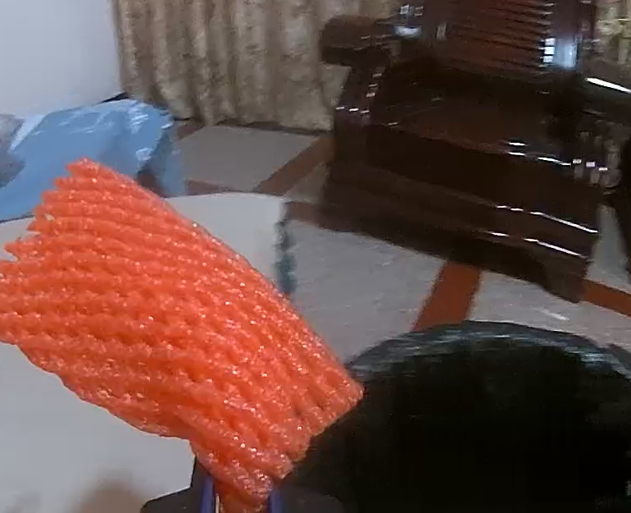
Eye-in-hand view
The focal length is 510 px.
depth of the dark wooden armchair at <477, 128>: 1351 mm
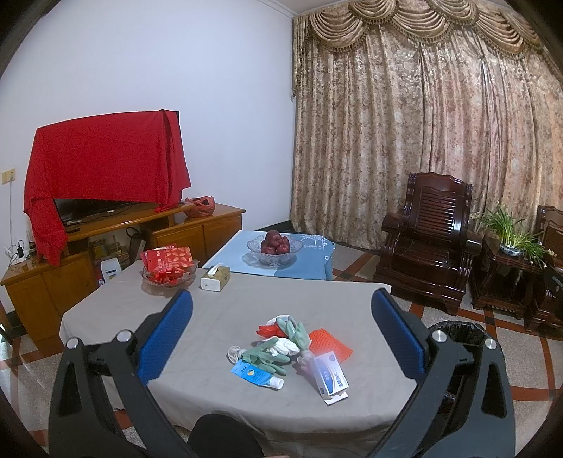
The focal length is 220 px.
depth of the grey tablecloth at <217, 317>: 660 mm
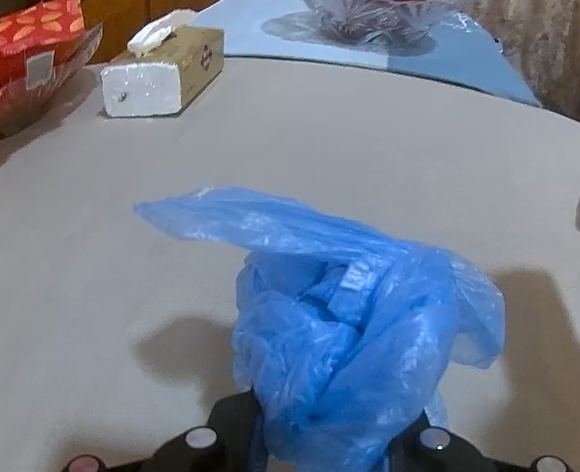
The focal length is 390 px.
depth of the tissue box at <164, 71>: 312 mm
